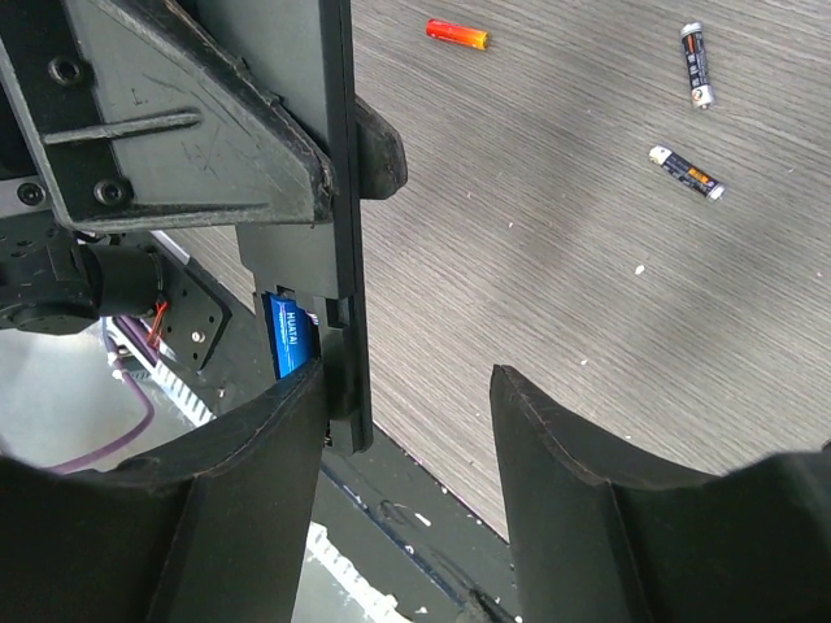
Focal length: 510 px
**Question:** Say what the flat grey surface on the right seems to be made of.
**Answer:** It seems to be wood or a wood-look laminate.

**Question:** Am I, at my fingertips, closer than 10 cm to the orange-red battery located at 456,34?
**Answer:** No

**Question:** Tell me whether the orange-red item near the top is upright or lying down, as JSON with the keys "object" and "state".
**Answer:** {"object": "orange-red item", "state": "lying down"}

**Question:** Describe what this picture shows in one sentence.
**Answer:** Black gripper fingers reach over a grey wood-grain surface where an orange-red battery and two dark batteries lie, while a blue cylinder marked HUATAI sits inside a black and grey mechanical part on the left.

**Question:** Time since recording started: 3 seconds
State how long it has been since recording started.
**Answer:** 3 seconds

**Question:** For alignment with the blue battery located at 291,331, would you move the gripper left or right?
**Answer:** Left

